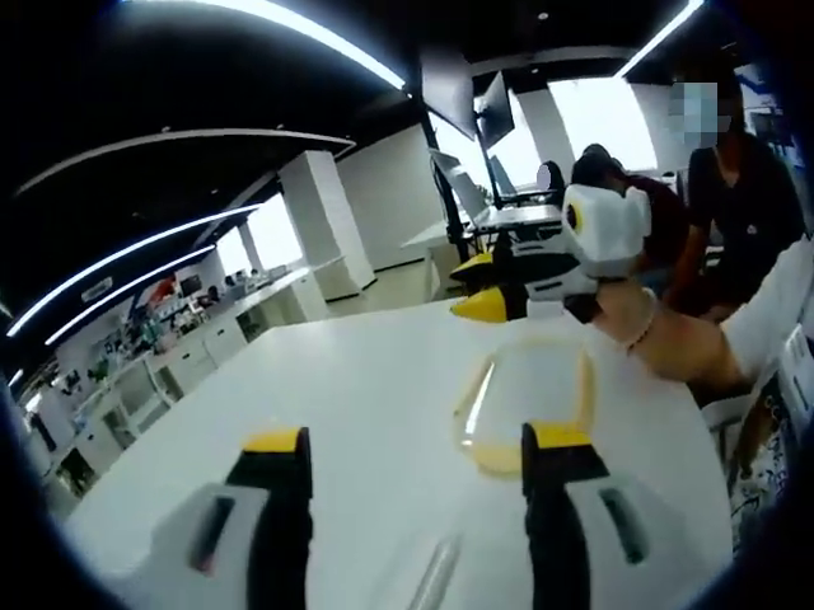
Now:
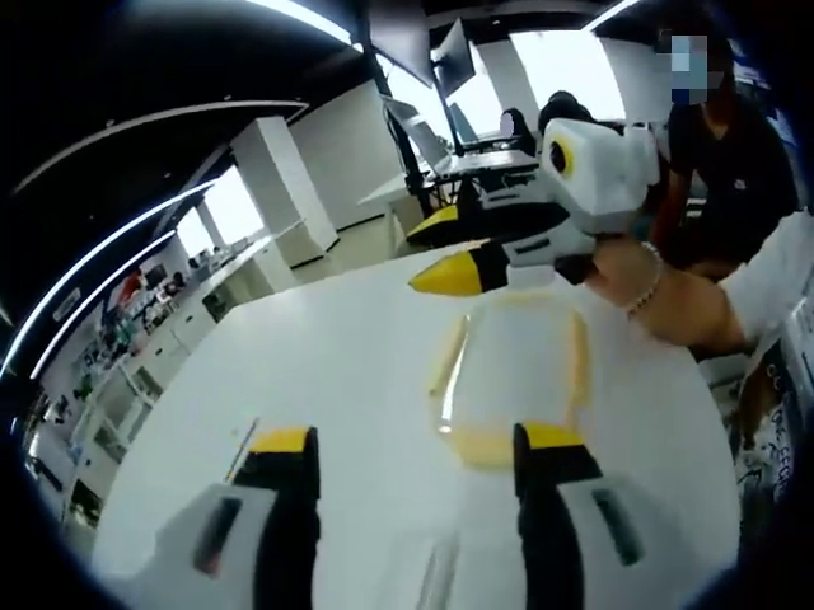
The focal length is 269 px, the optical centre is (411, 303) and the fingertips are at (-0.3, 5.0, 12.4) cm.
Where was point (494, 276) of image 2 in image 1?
[516, 308]
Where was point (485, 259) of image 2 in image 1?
[510, 295]
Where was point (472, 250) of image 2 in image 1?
[500, 287]
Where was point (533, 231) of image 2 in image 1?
[550, 275]
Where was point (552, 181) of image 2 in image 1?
[568, 235]
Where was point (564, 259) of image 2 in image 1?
[572, 297]
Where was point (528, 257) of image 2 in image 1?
[544, 294]
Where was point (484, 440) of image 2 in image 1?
[501, 453]
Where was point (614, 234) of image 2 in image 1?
[615, 278]
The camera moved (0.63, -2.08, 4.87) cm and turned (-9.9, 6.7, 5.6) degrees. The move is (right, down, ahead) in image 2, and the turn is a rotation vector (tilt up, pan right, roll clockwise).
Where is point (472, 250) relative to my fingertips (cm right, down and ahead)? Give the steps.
Match in image 1: (500, 287)
Lens distortion: too large to triangulate
Depth: about 17.0 cm
Right of the camera: about 4.0 cm
Down from the camera: about -3.4 cm
Offset = (right, down, depth) - fingertips = (4.0, -3.4, 17.0) - (-0.3, 5.0, 12.4) = (4.3, -8.4, 4.6) cm
Is that point where the fingertips would close? no
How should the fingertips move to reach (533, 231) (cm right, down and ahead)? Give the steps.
Match in image 1: (550, 275)
Lens distortion: too large to triangulate
Depth: about 16.9 cm
Right of the camera: about 8.5 cm
Down from the camera: about -5.0 cm
Offset = (right, down, depth) - fingertips = (8.5, -5.0, 16.9) - (-0.3, 5.0, 12.4) = (8.8, -10.0, 4.5) cm
Is that point where the fingertips would close? no
